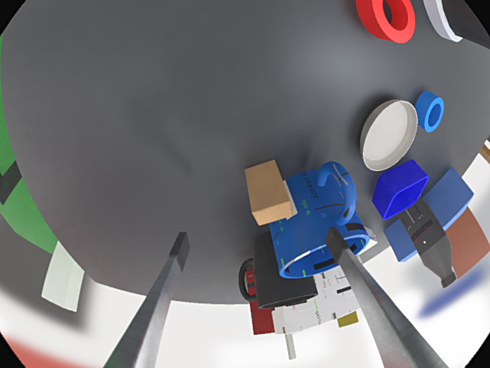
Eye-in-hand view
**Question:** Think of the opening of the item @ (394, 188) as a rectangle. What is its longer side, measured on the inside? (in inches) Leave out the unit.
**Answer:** 3.0

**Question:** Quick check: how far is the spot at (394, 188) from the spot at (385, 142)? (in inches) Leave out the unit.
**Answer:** 2.6

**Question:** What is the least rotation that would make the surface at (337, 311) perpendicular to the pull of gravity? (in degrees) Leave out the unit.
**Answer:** 90

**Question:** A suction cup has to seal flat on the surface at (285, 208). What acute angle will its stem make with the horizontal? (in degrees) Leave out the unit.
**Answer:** 90

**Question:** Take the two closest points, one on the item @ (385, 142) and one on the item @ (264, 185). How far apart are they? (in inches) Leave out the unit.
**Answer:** 3.4

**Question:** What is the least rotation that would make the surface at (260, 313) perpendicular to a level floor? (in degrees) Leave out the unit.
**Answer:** 0

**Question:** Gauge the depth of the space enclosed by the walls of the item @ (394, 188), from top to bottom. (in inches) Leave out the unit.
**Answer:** 1.3

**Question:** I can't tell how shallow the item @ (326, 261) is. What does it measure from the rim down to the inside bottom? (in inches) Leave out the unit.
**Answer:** 2.9

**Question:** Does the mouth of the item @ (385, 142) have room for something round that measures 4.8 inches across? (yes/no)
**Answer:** no

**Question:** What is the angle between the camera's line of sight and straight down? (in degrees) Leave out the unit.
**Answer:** 44

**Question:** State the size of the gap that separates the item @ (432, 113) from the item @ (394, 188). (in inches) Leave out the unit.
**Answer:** 2.5

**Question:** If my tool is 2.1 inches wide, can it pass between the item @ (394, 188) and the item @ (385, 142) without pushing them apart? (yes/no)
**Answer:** no

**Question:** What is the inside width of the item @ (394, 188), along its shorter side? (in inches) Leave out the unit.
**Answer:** 2.6

